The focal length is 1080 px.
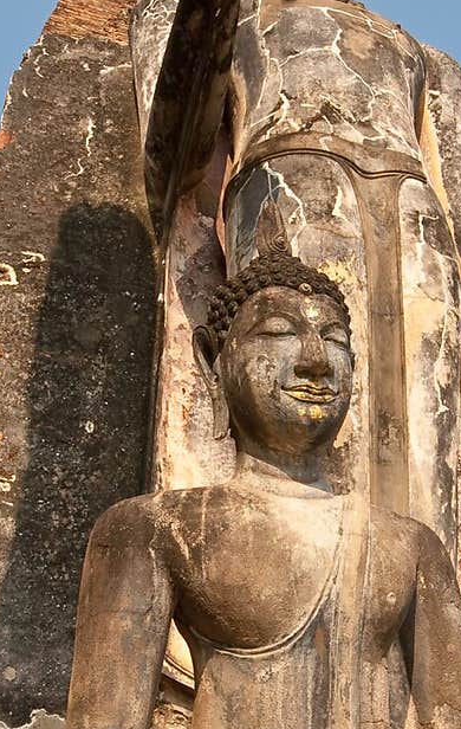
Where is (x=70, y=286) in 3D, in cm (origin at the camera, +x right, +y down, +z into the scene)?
(-82, -39, 562)

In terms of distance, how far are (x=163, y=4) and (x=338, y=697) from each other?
3.38 m

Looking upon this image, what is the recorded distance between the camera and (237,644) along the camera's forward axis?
8.10 ft

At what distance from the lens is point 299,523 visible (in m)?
2.56

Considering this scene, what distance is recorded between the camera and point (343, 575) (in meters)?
2.53

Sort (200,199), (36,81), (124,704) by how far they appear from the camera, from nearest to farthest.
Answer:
(124,704)
(200,199)
(36,81)

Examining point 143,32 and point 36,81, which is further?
point 36,81

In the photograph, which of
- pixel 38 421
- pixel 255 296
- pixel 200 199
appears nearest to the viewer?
pixel 255 296

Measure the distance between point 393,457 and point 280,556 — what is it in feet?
3.57

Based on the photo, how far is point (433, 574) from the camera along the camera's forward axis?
2682 millimetres

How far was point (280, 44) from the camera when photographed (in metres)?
4.33

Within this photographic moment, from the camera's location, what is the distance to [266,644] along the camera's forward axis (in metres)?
2.45

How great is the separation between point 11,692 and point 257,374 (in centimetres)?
253

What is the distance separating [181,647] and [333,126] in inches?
79.7

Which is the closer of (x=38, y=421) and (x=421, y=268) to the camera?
(x=421, y=268)

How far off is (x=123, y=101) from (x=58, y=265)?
1332mm

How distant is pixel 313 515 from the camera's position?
260cm

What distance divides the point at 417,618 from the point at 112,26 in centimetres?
523

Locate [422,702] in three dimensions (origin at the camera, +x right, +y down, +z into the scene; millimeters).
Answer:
(470, 824, 2564)

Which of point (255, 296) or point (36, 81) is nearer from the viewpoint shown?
point (255, 296)

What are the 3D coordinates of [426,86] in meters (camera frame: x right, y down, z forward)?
(0.83, -1.17, 4.74)

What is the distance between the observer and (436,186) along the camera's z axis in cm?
449

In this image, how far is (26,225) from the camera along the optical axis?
5764mm
